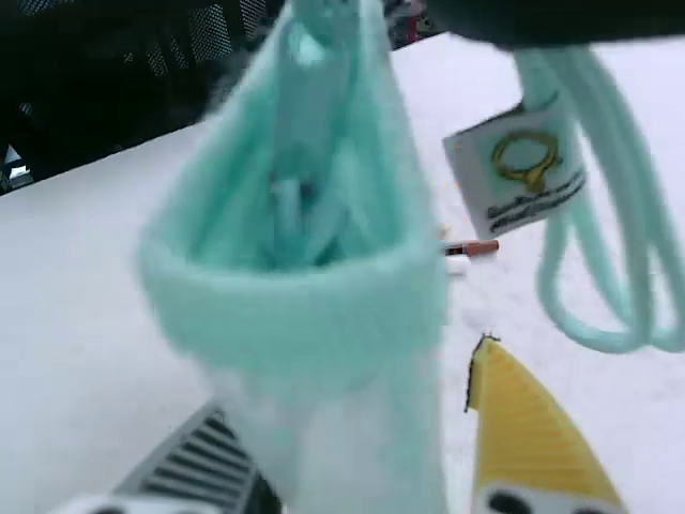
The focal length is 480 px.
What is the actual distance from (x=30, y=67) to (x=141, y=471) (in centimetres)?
55.3

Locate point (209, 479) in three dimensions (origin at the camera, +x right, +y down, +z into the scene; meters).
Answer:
(-0.022, 0.036, 0.079)

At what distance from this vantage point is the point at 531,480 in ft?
0.267

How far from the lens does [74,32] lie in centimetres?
48.1

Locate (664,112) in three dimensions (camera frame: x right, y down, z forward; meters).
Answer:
(0.269, -0.121, 0.404)

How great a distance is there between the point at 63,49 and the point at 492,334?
49.6cm

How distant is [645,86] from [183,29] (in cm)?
46.8

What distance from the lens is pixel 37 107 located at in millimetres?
543

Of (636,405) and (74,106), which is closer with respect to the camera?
(636,405)

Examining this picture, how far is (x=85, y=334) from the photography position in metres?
0.309

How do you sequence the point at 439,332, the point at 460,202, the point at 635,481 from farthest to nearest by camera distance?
the point at 460,202 > the point at 439,332 > the point at 635,481

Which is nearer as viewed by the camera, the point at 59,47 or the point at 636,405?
the point at 636,405

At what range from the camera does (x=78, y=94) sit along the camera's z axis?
54.1 centimetres

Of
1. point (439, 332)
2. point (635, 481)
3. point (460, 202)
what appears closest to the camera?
point (635, 481)

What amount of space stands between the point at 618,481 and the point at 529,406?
162mm

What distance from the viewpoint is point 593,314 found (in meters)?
0.280

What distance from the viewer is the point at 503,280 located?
0.992 ft

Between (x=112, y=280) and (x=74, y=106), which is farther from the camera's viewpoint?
(x=74, y=106)

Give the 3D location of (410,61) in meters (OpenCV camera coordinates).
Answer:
(0.072, -0.205, 0.508)

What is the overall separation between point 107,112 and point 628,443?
588 millimetres

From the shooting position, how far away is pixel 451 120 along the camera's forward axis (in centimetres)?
42.7

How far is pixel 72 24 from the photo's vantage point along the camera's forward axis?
47.2 centimetres

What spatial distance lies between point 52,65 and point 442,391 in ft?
1.660
